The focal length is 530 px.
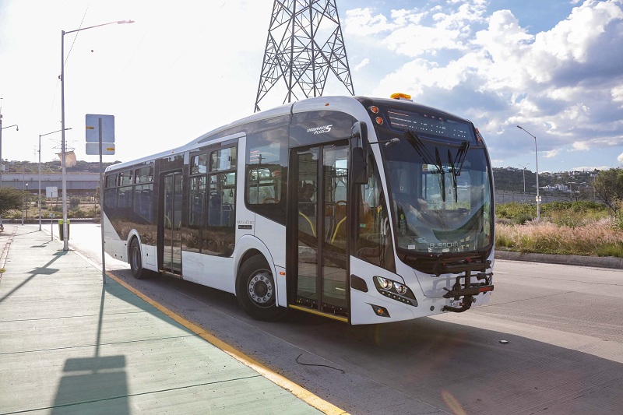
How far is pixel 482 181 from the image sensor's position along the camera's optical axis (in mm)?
7332

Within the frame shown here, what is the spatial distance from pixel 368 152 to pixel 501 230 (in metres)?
17.6

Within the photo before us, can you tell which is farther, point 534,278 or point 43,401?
point 534,278

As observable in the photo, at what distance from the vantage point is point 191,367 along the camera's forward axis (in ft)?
18.5

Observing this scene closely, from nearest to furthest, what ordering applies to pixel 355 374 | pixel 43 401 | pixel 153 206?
pixel 43 401
pixel 355 374
pixel 153 206

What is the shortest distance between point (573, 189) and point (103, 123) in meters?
62.8

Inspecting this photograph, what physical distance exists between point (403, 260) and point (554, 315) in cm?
413

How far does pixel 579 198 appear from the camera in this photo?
56.7 metres

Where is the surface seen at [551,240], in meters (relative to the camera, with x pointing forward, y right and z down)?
(19.45, 8.78, 1.22)

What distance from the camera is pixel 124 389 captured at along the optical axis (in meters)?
4.92

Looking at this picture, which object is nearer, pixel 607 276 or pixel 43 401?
pixel 43 401

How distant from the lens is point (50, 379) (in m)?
5.21

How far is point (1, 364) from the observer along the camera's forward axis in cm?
568

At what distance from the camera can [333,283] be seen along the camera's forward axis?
269 inches

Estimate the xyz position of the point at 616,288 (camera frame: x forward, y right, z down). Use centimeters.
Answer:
(1166, 668, 177)

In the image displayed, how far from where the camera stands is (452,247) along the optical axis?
6.67 m

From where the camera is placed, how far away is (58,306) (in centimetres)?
905

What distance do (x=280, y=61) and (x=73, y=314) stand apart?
20218mm

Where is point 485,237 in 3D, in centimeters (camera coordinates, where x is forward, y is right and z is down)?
(715, 234, 41)

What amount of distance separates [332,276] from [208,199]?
389 centimetres

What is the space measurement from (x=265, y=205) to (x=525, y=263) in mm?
12643

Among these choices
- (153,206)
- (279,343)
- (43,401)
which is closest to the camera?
(43,401)

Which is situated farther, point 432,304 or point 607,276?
point 607,276
